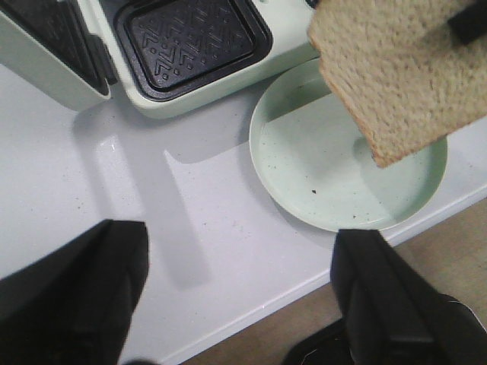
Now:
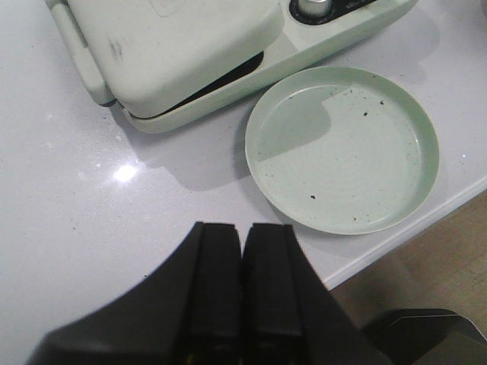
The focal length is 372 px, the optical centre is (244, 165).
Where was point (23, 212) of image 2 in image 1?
[30, 189]
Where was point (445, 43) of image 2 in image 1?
hidden
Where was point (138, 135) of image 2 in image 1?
[143, 118]
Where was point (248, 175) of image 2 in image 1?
[251, 165]
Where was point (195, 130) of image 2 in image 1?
[201, 115]
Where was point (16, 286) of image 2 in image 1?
[21, 261]
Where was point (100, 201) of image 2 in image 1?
[104, 183]
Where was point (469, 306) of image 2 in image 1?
[470, 293]
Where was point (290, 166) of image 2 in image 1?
[293, 159]
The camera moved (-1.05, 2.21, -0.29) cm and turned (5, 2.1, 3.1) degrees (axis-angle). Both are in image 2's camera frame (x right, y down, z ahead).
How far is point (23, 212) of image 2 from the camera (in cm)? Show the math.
Match in image 1: (30, 189)
Lens distortion: small
With the camera's turn undone = (30, 189) rotated by (-5, -2.1, -3.1) degrees = (12, 235)
Disparity in y = 235 - 212 = 23 px
Pixels from centre = 235 - 165 = 70 px
Depth = (focal length * move down - pixels from centre * move ahead) / disparity = (372 * 2.21 - 70 * (-0.29)) / 23 = (822.12 - (-20.3)) / 23 = 842.42 / 23 = 36.6 cm
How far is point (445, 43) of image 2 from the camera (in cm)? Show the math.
Match in image 1: hidden, so can't triangulate
Depth by eye: about 43.4 cm
